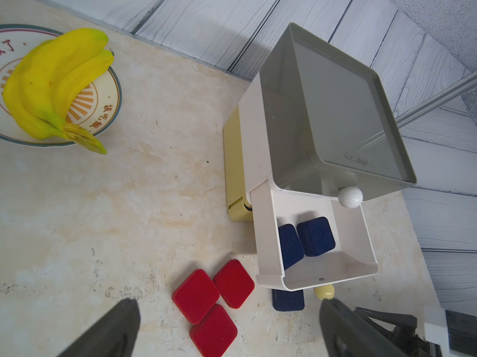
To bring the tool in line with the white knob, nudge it right.
